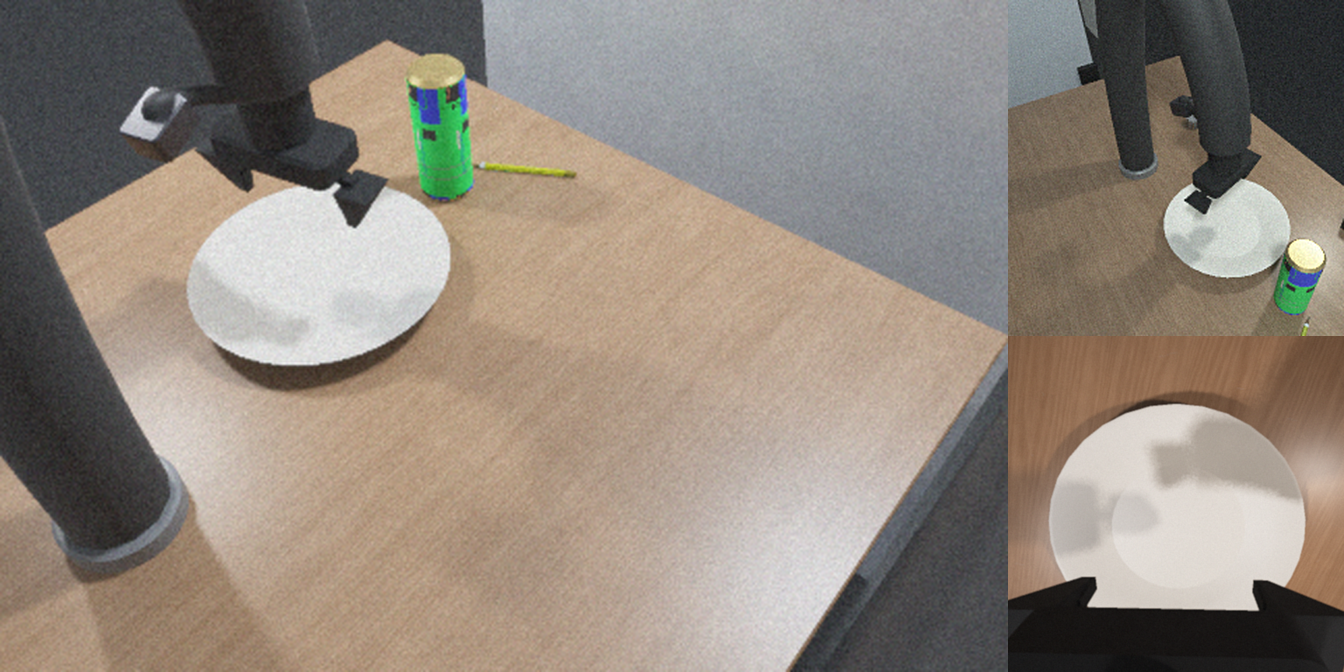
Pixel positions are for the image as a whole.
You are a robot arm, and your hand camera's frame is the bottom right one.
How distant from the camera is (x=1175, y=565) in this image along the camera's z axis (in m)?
0.243

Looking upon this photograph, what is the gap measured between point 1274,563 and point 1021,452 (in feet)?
0.849

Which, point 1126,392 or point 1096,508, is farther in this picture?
point 1096,508

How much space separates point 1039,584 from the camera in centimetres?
26.0

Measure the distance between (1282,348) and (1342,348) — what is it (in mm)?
49

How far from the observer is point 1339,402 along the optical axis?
0.195 m

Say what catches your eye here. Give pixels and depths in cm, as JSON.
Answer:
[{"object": "plate", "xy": [1177, 511], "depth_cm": 22.6}]

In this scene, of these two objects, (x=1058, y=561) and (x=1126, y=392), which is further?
(x=1058, y=561)

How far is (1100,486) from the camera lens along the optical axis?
215 millimetres

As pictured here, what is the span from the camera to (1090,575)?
23.5 centimetres

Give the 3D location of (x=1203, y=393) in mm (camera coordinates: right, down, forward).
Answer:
(24, -95, 198)

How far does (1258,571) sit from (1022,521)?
241 millimetres

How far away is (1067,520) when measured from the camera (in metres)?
0.216

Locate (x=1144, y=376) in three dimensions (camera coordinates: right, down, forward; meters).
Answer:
(-0.026, -0.106, 0.196)

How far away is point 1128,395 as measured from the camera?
201mm

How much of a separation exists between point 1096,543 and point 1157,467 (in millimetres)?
96

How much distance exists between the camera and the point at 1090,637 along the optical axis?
7.5cm
